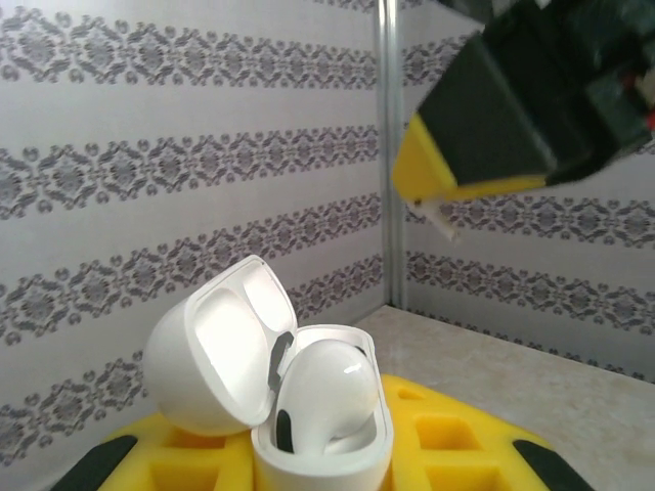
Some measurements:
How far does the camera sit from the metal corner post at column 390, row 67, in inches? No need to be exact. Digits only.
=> 30
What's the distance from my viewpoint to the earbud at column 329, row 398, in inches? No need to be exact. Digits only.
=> 2
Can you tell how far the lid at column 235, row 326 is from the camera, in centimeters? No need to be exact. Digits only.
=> 7
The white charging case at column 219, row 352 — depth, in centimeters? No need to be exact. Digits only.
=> 6
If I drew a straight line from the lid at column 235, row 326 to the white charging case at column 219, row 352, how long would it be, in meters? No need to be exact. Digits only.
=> 0.01
